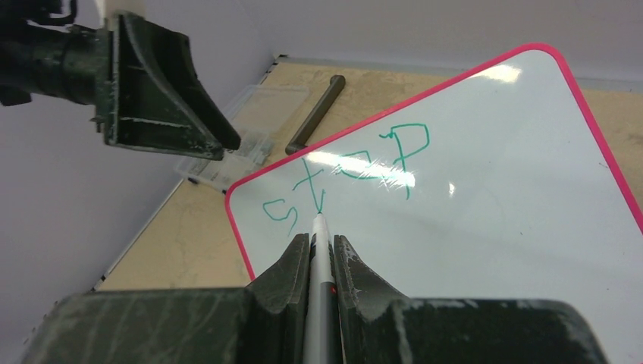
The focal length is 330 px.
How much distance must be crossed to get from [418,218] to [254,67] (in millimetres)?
691

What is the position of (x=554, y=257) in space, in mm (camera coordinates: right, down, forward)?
(189, 59, 272)

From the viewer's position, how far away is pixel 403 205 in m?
0.308

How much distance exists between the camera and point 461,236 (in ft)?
0.959

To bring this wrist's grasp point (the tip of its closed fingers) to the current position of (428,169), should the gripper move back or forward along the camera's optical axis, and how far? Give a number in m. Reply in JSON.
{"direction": "forward", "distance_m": 0.153}

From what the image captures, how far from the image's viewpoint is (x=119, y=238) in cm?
71.9

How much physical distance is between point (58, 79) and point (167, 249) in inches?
16.89

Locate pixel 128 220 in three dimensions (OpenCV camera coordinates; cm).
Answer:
(-44.0, 7.5, 72.2)

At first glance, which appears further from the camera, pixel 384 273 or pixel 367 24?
pixel 367 24

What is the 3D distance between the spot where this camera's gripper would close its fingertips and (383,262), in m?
0.179

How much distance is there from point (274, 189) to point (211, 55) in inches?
21.59

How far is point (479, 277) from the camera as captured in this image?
28.8 cm

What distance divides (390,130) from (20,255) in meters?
0.713

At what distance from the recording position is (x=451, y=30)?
1.711 feet

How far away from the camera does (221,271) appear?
0.536m

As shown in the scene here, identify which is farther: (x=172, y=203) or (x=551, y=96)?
(x=172, y=203)

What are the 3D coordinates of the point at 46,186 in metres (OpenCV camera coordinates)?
(-0.517, -0.001, 0.598)

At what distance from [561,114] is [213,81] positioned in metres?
0.708

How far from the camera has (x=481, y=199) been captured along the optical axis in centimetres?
28.8

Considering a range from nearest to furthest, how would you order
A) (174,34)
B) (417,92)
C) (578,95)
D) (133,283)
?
(578,95) < (174,34) < (417,92) < (133,283)

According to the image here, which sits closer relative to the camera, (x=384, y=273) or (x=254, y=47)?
(x=384, y=273)

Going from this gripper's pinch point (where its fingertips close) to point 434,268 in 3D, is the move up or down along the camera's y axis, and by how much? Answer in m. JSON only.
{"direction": "down", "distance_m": 0.049}

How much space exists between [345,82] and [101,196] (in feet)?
1.798

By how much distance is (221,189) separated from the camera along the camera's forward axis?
2.018 feet

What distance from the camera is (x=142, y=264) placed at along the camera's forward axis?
63.3cm

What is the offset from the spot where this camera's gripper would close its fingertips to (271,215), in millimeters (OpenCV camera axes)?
(-57, 5, 201)

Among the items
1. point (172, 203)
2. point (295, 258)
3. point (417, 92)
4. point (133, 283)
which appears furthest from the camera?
point (172, 203)
